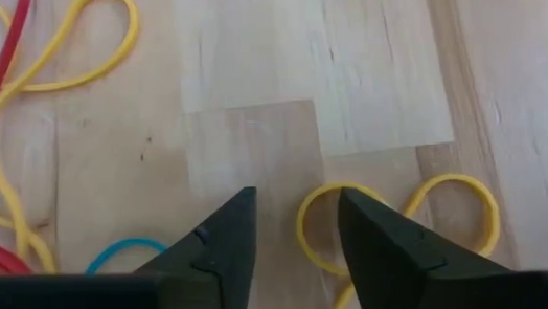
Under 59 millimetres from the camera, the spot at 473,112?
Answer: no
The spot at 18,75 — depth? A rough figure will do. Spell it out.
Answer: one hundred fifteen millimetres
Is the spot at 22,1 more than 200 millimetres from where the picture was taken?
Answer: no
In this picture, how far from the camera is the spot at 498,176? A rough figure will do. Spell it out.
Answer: one hundred seven millimetres
